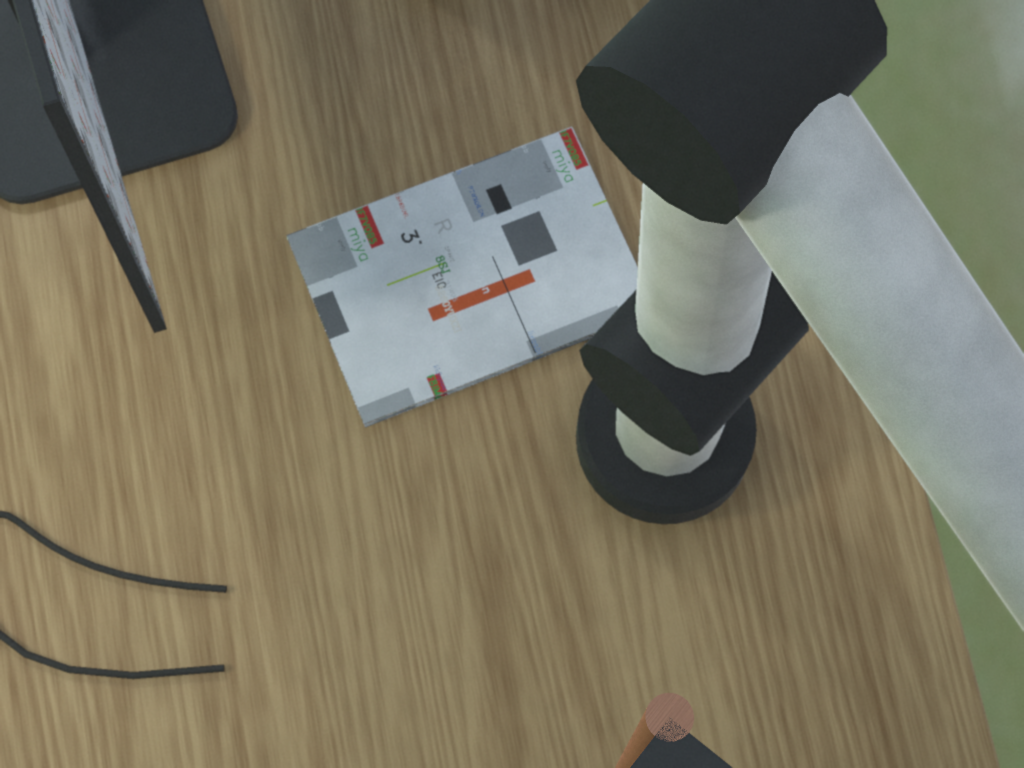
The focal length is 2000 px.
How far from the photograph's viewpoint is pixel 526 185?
4.282 feet

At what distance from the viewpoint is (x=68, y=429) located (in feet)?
4.139

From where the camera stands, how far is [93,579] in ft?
4.046

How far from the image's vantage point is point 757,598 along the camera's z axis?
123.5 cm

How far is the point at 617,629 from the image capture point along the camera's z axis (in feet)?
4.029

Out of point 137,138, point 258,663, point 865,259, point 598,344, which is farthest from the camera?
point 137,138

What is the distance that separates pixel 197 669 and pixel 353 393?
196 millimetres

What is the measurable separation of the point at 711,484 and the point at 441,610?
18.3 centimetres

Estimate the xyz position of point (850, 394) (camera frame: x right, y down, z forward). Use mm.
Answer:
(216, 7, 1275)

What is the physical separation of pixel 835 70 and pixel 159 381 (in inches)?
24.53

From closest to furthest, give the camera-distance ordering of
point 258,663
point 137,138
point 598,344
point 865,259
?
1. point 865,259
2. point 598,344
3. point 258,663
4. point 137,138

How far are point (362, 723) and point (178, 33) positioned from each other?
1.558ft

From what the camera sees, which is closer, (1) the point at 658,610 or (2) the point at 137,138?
(1) the point at 658,610

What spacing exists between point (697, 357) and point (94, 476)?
436mm

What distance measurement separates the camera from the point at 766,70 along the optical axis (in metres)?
0.753

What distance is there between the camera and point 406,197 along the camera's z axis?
1302 mm

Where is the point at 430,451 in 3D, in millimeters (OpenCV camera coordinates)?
(-51, 43, 1260)

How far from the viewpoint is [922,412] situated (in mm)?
805

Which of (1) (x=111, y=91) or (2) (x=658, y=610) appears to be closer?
(2) (x=658, y=610)

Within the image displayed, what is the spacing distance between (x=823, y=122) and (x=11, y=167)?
2.281ft

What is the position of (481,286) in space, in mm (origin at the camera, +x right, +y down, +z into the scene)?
(-20, -63, 1284)

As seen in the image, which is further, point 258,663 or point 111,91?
point 111,91

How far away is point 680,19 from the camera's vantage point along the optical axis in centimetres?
75.9
